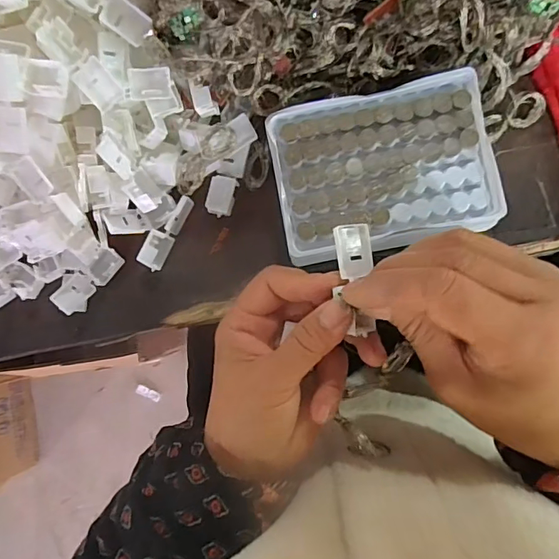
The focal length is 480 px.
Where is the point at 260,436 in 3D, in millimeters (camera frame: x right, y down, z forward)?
(-11, 82, 247)

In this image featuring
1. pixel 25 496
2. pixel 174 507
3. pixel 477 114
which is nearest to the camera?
pixel 174 507

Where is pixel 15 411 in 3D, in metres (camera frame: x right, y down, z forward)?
(-0.572, 0.286, 0.975)

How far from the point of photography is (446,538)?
0.22 metres

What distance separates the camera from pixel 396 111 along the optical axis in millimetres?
302

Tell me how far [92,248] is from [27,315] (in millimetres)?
81

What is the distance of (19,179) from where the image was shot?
297 mm

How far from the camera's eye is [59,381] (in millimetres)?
1031

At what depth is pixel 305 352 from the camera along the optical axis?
0.796ft

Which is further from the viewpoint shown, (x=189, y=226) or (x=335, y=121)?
(x=189, y=226)

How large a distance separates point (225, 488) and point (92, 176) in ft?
0.68

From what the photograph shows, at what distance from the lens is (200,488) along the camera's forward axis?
249 millimetres

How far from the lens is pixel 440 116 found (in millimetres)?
305

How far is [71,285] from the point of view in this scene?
33.1cm

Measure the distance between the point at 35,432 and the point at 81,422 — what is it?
0.10 meters

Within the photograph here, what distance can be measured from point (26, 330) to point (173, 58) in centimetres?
22.0

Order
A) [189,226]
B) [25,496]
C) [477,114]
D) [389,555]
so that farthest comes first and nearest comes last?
1. [25,496]
2. [189,226]
3. [477,114]
4. [389,555]

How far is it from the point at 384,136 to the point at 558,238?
0.436 ft

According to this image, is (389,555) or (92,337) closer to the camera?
(389,555)

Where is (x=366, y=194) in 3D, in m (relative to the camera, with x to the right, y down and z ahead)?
(0.052, -0.052, 0.302)

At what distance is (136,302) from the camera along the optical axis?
33.8 centimetres

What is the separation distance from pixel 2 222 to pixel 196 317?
152 mm

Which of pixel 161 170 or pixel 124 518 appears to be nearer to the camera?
pixel 124 518
